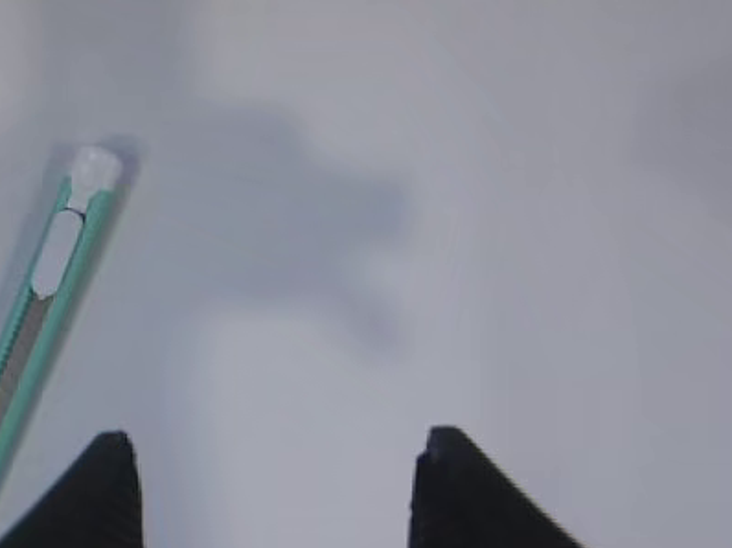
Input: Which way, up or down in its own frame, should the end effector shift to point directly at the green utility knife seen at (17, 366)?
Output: Down
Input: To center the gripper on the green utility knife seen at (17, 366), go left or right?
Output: Left
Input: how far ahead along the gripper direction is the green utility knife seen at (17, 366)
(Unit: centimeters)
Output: Approximately 15.3 cm
